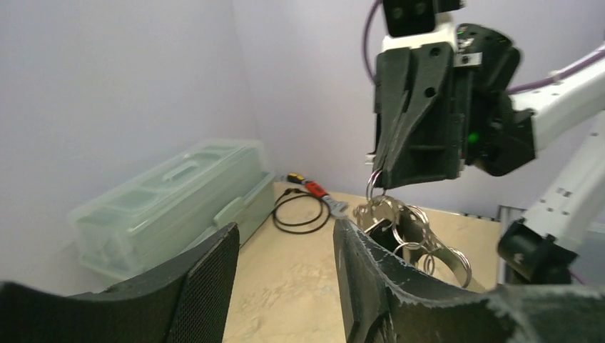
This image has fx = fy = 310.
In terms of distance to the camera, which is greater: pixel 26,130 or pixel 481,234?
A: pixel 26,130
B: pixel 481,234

B

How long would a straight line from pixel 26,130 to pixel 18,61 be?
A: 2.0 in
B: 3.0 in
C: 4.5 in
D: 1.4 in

C

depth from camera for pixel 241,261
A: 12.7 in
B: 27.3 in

B

